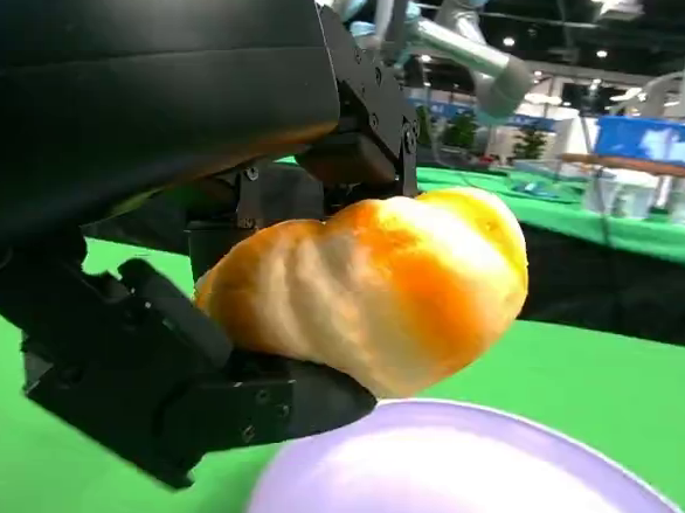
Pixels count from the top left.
camera depth of the spot at x=628, y=458: 27.0 centimetres
camera depth of the spot at x=513, y=401: 31.8 centimetres
camera depth of the spot at x=608, y=309: 77.5 centimetres
camera depth of the spot at x=206, y=510: 20.0 centimetres
camera depth of the spot at x=655, y=465: 26.6 centimetres
camera depth of the spot at x=440, y=34: 126.1 centimetres
the spot at x=505, y=144 / the spot at x=628, y=458 distance: 654.5 centimetres
